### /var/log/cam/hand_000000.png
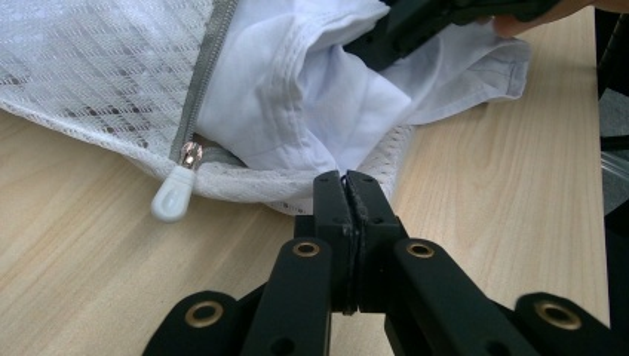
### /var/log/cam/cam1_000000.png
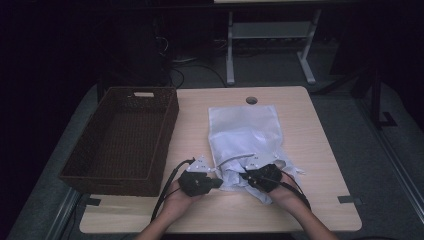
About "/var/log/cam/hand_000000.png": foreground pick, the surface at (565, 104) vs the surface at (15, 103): the surface at (15, 103)
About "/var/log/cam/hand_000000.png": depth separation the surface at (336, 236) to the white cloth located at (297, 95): 0.02 meters
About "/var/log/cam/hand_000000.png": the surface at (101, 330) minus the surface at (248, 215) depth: -0.03 meters
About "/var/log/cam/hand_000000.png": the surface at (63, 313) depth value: 0.11 meters
